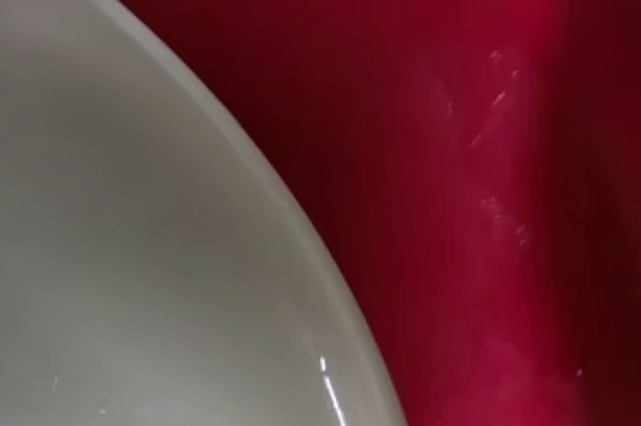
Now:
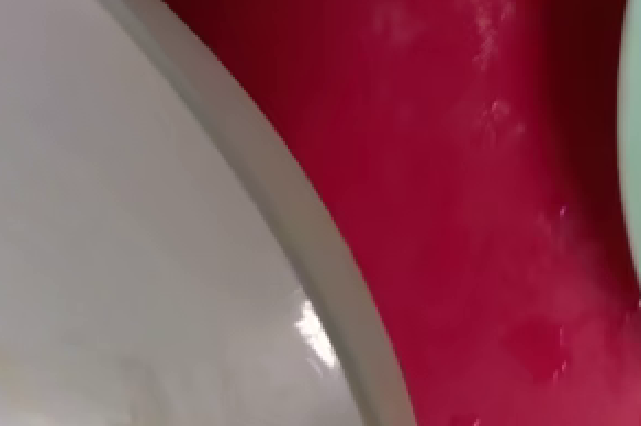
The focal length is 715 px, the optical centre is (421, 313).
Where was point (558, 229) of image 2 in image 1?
out of view
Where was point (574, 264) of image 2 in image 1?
out of view
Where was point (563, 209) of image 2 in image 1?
out of view
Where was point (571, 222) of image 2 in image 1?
out of view
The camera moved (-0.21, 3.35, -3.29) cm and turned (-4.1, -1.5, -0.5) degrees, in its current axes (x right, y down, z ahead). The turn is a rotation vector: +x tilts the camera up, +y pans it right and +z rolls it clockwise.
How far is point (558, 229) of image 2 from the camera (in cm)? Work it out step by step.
In image 1: out of view, so can't triangulate
Depth ≈ 13.2 cm
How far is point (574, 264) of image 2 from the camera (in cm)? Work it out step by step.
In image 1: out of view, so can't triangulate
Depth ≈ 13.4 cm
